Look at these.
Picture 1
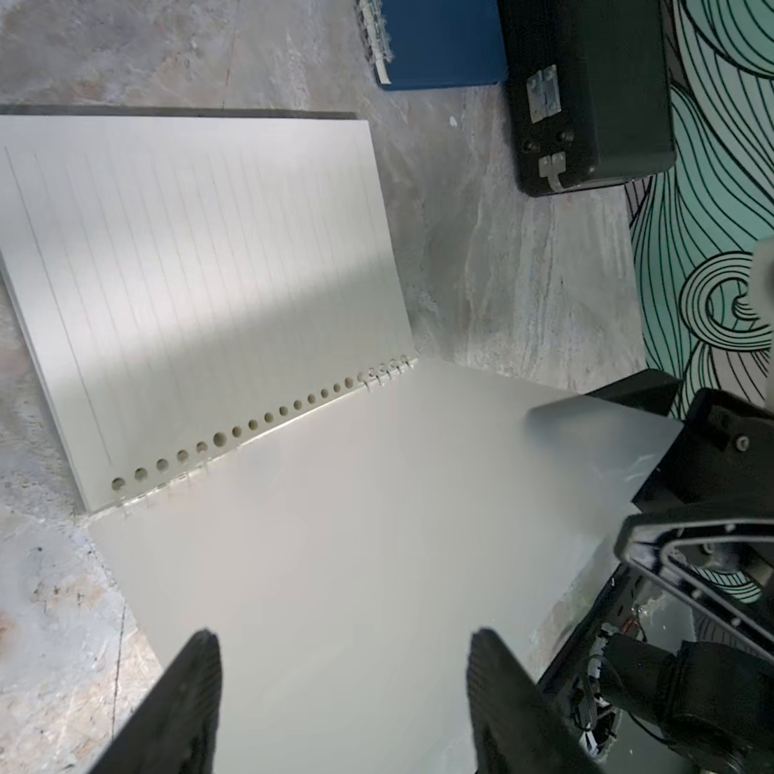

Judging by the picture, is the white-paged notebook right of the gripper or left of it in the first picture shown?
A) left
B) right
A
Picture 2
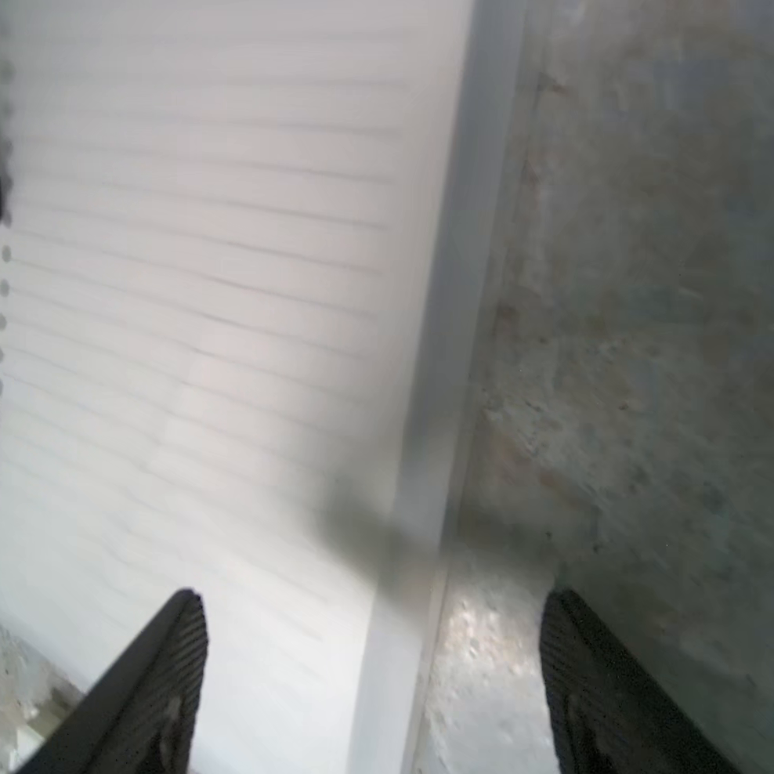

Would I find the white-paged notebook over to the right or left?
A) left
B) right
A
